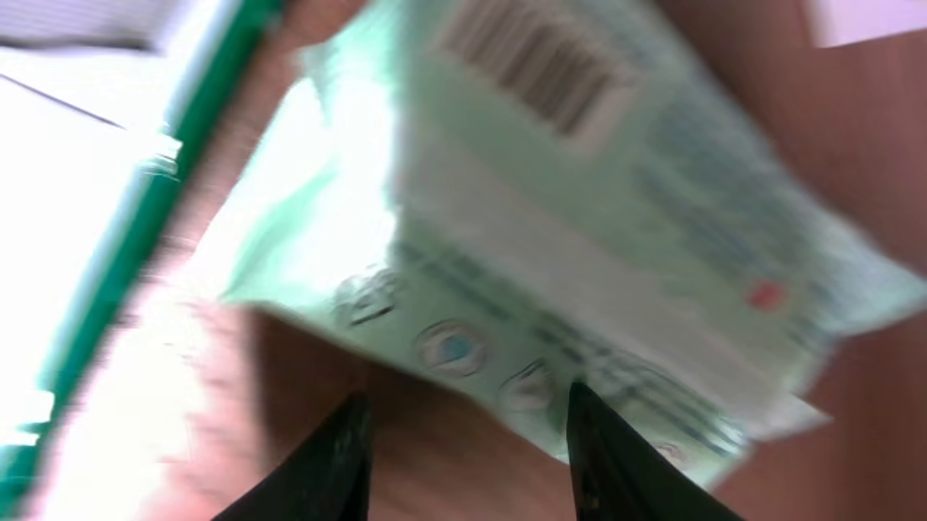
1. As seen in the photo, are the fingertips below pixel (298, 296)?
yes
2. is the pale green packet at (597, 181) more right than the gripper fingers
yes
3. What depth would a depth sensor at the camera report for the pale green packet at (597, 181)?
approx. 4.0 inches
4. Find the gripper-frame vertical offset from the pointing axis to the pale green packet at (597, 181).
1.7 inches up
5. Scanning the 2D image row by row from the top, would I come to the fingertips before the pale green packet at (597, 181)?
no
